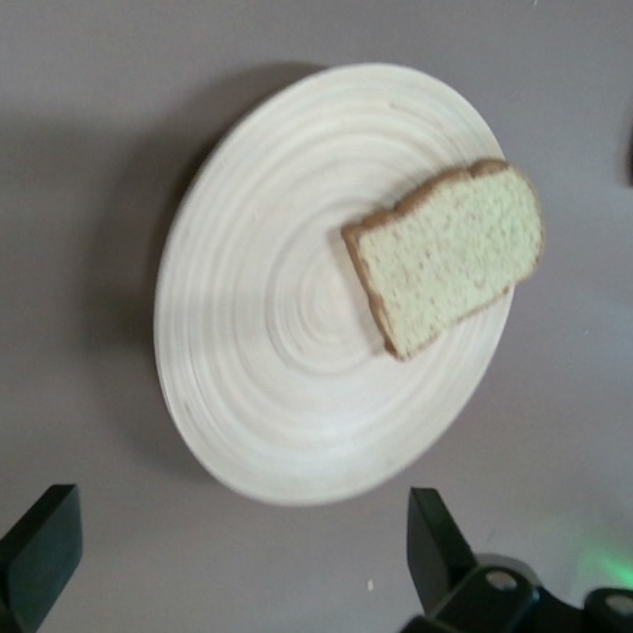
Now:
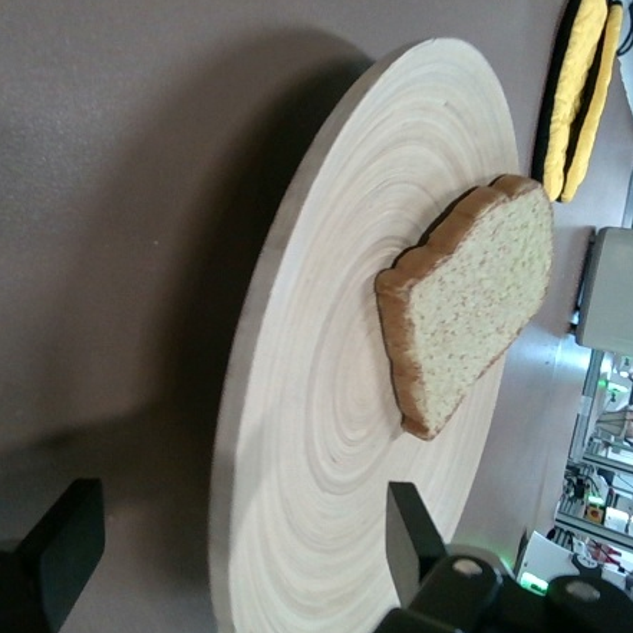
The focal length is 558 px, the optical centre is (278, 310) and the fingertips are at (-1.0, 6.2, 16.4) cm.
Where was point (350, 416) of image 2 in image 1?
[320, 323]
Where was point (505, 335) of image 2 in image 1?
[487, 290]
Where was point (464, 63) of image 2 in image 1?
[397, 79]
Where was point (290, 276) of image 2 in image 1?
[225, 210]
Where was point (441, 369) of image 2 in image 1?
[407, 305]
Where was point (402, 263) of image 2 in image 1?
[365, 219]
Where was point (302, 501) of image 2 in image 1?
[264, 366]
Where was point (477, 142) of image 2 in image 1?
[445, 133]
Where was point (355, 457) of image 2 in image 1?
[326, 354]
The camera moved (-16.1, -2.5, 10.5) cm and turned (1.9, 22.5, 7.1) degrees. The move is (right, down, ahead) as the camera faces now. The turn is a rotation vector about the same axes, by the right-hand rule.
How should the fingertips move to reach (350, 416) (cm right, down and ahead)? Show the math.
In image 1: (320, 323)
Lens distortion: small
Without the rotation = (320, 323) rotated by (-1.9, -22.5, -7.1) degrees = (98, 351)
Parallax in x = 98 − 350 = -252 px
Pixels from centre = 98 − 278 = -180 px
Depth = (focal length × move right − pixels from centre × move ahead) ÷ parallax = (558 × (-16.1) − (-180) × 10.5) ÷ (-252) = (-8983.8 − (-1890)) ÷ (-252) = -7093.8 ÷ (-252) = 28.2 cm
Right of the camera = (x − centre x) × depth ÷ focal length = (350 − 278) × 28.2 ÷ 558 = 3.6 cm
Down from the camera = (y − centre y) × depth ÷ focal length = (416 − 310) × 28.2 ÷ 558 = 5.4 cm
Offset = (right, down, depth) − fingertips = (3.6, 5.4, 28.2) − (-1.0, 6.2, 16.4) = (4.6, -0.8, 11.8) cm
If I closed now, would that point be between the fingertips? no
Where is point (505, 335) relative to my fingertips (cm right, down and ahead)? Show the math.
In image 1: (487, 290)
Lens distortion: small
Without the rotation = (487, 290) rotated by (-1.9, -22.5, -7.1) degrees = (257, 298)
Parallax in x = 257 − 505 = -248 px
Pixels from centre = 257 − 278 = -21 px
Depth = (focal length × move right − pixels from centre × move ahead) ÷ parallax = (558 × (-16.1) − (-21) × 10.5) ÷ (-248) = (-8983.8 − (-220.5)) ÷ (-248) = -8763.3 ÷ (-248) = 35.3 cm
Right of the camera = (x − centre x) × depth ÷ focal length = (505 − 278) × 35.3 ÷ 558 = 14.4 cm
Down from the camera = (y − centre y) × depth ÷ focal length = (335 − 310) × 35.3 ÷ 558 = 1.6 cm
Offset = (right, down, depth) − fingertips = (14.4, 1.6, 35.3) − (-1.0, 6.2, 16.4) = (15.4, -4.6, 18.9) cm
If I closed now, would that point be between the fingertips? no
